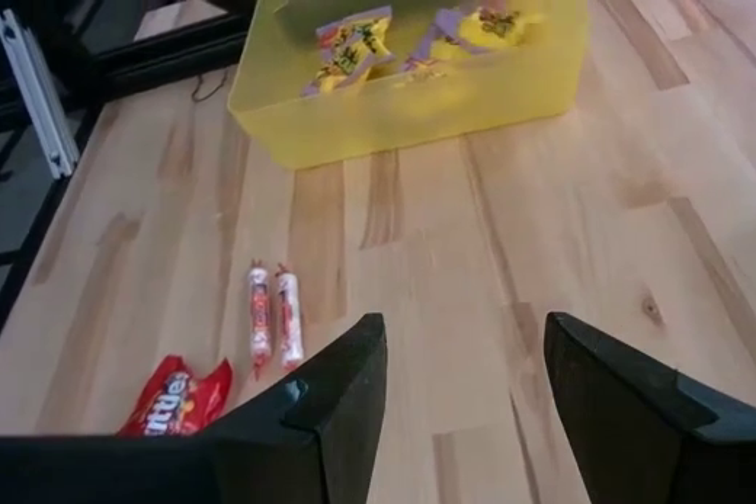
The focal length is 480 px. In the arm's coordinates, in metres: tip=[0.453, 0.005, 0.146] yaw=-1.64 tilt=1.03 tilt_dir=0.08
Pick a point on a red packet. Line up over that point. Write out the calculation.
Red packet: pixel (182, 401)
Going straight down, the gripper lands at: (531, 482)
Offset right in the picture ≈ -0.189 m
Offset up in the picture ≈ 0.047 m
Picture right, in the arm's axes = (cos(yaw), sin(yaw)) = (cos(-1.64), sin(-1.64)) = (-0.069, -0.998)
Picture up, in the arm's axes = (-sin(yaw), cos(yaw)) = (0.998, -0.069)
Move = offset right * picture right + offset up * picture up = -0.189 * (-0.069, -0.998) + 0.047 * (0.998, -0.069) = (0.060, 0.185) m
Target = tip + move = (0.453, 0.005) + (0.060, 0.185) = (0.513, 0.190) m
Distance to move = sqrt(0.060^2 + 0.185^2) = 0.194 m
Lined up to begin with (within 0.02 m)? 0.194 >= 0.02, so no
